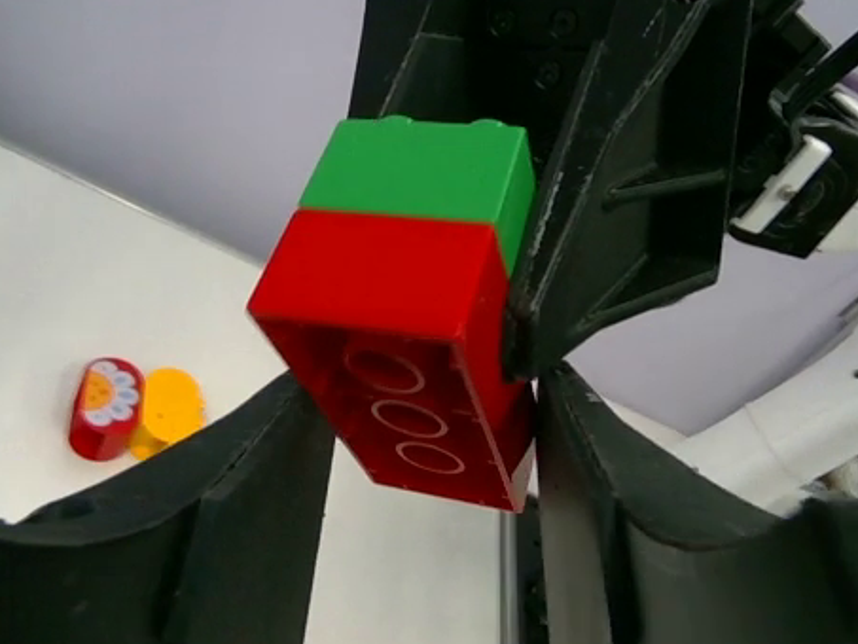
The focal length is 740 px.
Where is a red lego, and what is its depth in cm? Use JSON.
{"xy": [105, 419], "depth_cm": 46.4}
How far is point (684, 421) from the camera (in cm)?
90.3
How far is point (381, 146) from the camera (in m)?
0.111
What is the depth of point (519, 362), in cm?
11.1
